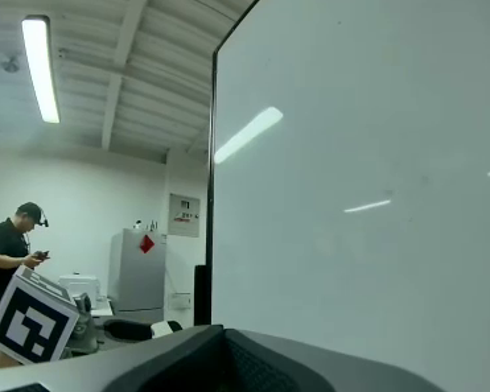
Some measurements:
So how far away from us is the spot at column 321, row 167 in this picture? (in cm)
19.2 cm
How far do you reckon the spot at column 322, row 109 is from the spot at column 46, row 210? (in cm)
271.0 cm
whether the spot at column 149, row 100 is farther from the viewer than the spot at column 190, row 226
(yes/no)
no
I'd like the distance from the camera to the spot at column 357, row 131. (in cm)
16.8 cm
hey which is further back, the spot at column 340, row 182 or the spot at column 46, row 210
the spot at column 46, row 210
Let me know whether the spot at column 322, row 109 is farther from the camera than 30 cm. (yes/no)
no
